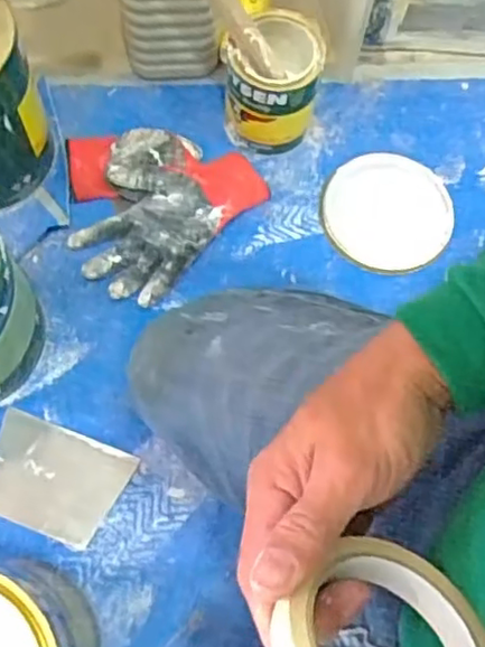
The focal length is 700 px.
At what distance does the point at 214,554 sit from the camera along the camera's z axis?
27.29 inches

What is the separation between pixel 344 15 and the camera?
878 millimetres

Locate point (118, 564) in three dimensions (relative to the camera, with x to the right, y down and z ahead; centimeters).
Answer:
(-12.0, 23.2, 69.1)

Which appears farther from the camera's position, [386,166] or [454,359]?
[386,166]

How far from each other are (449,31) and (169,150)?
39.8cm

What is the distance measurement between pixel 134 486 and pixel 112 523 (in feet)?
0.135

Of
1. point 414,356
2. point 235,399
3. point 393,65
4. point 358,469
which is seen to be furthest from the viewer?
point 393,65

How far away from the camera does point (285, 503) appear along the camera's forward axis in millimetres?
321

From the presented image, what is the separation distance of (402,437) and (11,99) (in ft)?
1.864

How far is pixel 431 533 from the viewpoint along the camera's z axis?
41.8 cm

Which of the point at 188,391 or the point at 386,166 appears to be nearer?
the point at 188,391

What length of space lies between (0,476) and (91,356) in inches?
5.84

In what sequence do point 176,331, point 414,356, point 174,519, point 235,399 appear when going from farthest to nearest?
1. point 174,519
2. point 176,331
3. point 235,399
4. point 414,356

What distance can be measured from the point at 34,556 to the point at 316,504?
47.6 cm

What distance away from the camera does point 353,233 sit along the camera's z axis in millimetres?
810

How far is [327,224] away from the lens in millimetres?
819

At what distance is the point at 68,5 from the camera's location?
919 mm

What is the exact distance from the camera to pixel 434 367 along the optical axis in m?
0.344

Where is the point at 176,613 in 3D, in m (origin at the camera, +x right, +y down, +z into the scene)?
(-0.063, 0.276, 0.686)

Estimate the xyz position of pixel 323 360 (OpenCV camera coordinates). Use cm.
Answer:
(5.7, 2.6, 50.2)

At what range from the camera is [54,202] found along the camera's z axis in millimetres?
785

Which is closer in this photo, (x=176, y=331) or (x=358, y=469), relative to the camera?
(x=358, y=469)

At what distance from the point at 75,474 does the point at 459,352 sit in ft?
1.582
